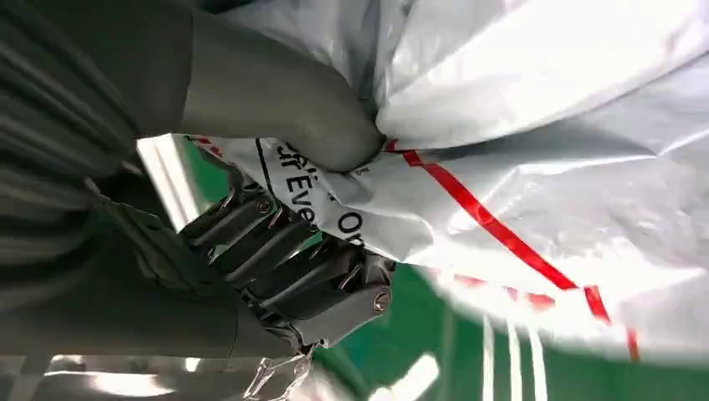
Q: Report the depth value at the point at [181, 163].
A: 35.9 cm.
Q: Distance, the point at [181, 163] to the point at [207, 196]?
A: 5.1 cm.
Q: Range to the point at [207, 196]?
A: 39.6 cm.
